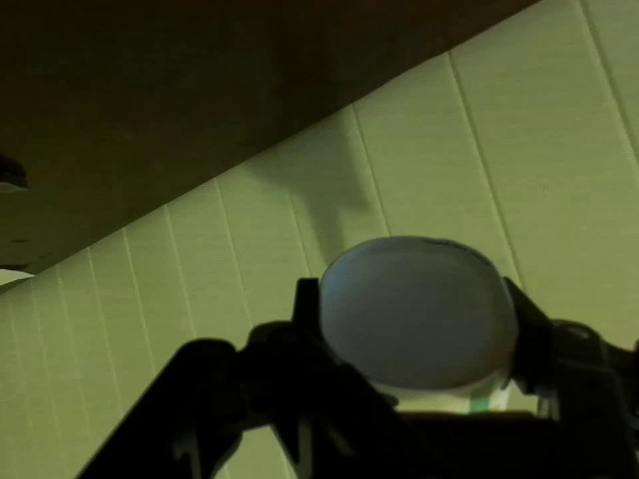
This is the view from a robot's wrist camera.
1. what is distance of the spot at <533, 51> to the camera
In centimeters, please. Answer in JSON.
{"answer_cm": 31.6}
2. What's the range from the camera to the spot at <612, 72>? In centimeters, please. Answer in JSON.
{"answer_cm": 28.9}
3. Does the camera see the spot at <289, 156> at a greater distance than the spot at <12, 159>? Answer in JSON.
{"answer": true}
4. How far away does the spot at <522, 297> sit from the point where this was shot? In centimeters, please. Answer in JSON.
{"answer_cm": 14.7}
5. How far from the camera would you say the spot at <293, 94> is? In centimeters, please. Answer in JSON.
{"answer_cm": 32.7}
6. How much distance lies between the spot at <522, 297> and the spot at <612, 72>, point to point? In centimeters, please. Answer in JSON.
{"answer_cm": 21.4}
